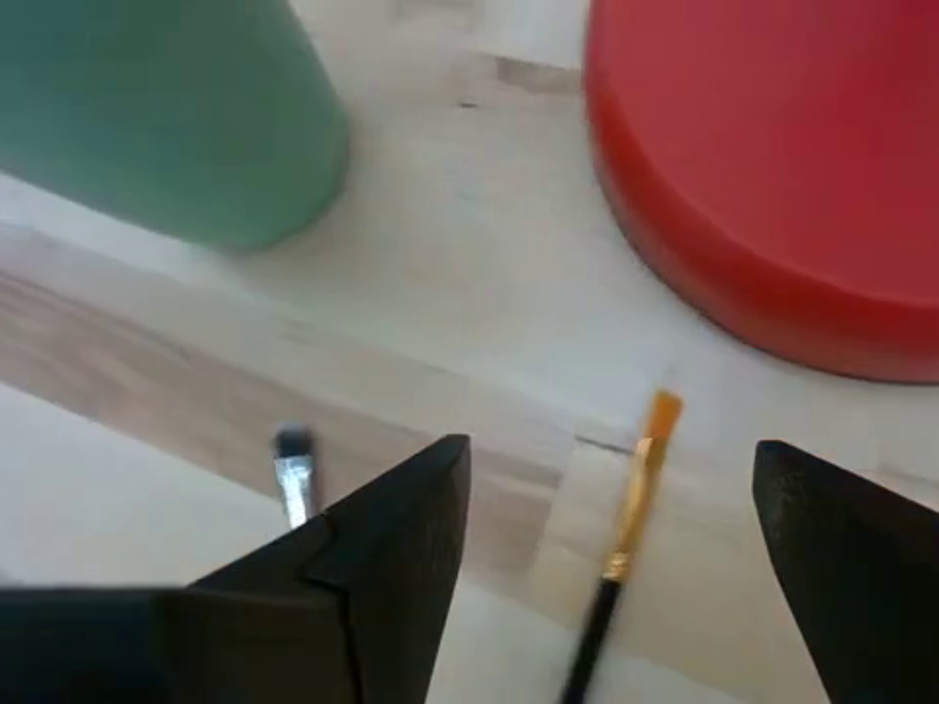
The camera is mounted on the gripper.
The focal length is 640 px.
jaw alignment to the green cup seen at (145, 104)	left 9 centimetres, then up 6 centimetres
TCP to the thin brush seen at (666, 407) along tool axis	4 centimetres
the thin brush seen at (666, 407) left-right relation to gripper	right
approach-axis distance from the jaw tips to the green cup seen at (145, 104)	3 centimetres
